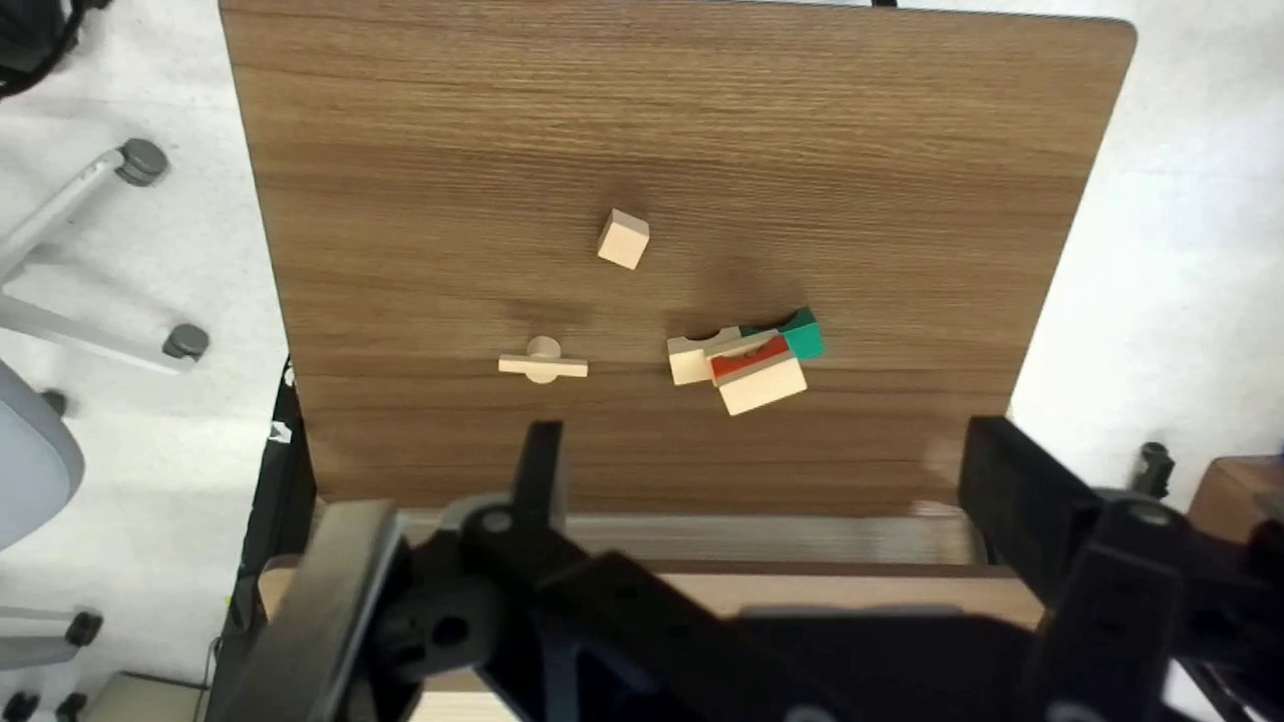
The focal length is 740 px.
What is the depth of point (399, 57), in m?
0.506
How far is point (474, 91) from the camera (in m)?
0.516
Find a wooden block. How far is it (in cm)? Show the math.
Position in the image: (626, 234)
Edge pixels: (614, 262), (633, 217)
Span in pixels = sqrt((633 - 614)^2 + (262 - 217)^2) = 49 px
True span: about 3.7 cm
Depth = focal length * true span / span in pixels = 740 * 3.7 / 49 = 55.9 cm
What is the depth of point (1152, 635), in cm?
8.4
